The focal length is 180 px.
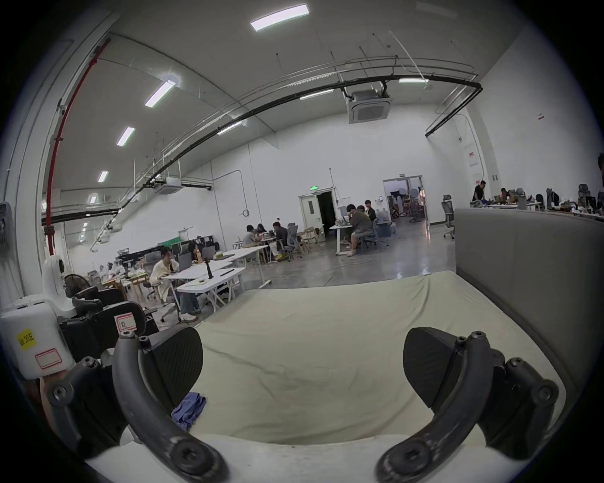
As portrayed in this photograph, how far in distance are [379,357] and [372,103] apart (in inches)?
166.02

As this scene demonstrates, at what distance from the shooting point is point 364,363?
0.592 metres

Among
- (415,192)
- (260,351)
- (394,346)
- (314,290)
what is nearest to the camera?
(394,346)

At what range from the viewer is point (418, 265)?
107.93 inches

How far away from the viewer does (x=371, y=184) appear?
21.152 ft

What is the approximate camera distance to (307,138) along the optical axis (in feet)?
22.168

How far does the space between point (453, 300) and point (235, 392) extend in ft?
4.013

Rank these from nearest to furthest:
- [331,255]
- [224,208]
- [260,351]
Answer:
1. [260,351]
2. [331,255]
3. [224,208]

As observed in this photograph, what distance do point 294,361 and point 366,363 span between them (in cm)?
31.4

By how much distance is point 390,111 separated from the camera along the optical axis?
5.511m

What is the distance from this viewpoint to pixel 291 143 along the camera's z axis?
6972 millimetres

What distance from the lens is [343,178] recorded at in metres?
6.707

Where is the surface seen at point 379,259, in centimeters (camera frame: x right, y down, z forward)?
(167.5, 38.2, 363.9)

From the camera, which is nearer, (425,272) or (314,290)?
(314,290)

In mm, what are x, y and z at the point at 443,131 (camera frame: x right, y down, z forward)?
(5900, -4602, 4969)

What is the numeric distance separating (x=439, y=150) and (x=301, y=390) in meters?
8.507

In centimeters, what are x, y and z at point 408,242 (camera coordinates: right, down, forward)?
(303.0, 1.8, 450.3)

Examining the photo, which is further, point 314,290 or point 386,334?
point 314,290

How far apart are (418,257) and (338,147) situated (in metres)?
5.369

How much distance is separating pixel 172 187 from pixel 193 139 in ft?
6.669

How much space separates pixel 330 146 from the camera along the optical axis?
6571mm

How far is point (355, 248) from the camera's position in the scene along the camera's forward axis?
14.307 ft

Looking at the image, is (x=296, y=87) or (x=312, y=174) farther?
(x=312, y=174)
